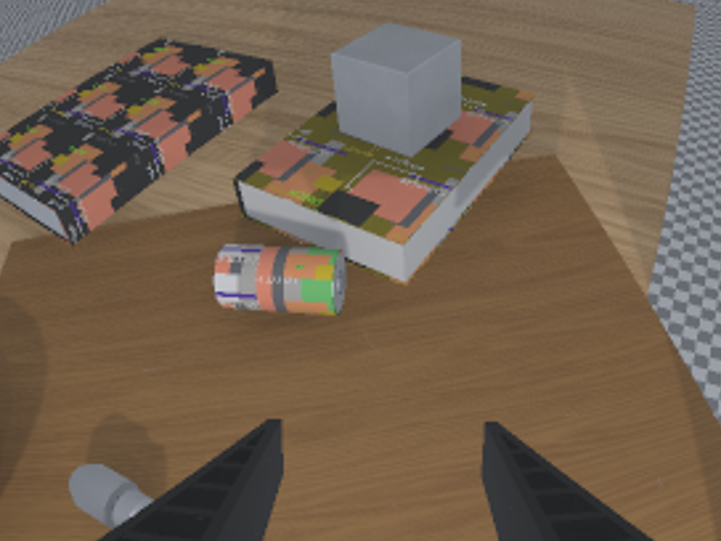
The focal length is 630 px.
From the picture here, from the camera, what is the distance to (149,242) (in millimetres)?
372

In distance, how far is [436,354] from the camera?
0.295 m

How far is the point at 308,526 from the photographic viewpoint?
0.238m

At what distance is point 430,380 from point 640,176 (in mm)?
210

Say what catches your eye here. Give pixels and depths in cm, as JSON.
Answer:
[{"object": "cube", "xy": [398, 86], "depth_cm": 32.8}, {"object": "plug", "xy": [107, 494], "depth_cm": 22.9}, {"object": "battery", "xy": [282, 279], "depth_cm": 29.9}, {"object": "book", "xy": [385, 184], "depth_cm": 34.2}]

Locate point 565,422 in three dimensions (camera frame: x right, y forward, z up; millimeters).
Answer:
(89, 260, -68)

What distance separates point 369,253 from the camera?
331 mm

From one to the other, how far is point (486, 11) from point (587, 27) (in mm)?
105

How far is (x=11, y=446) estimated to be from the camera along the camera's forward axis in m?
0.271

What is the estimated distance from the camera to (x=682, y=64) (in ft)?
1.598

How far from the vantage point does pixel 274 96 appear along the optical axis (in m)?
0.492

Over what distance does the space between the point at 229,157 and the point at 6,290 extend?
0.590 ft

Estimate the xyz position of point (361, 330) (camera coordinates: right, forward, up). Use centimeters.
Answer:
(0.1, 31.0, -3.0)

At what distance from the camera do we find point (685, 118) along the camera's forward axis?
196.4 centimetres
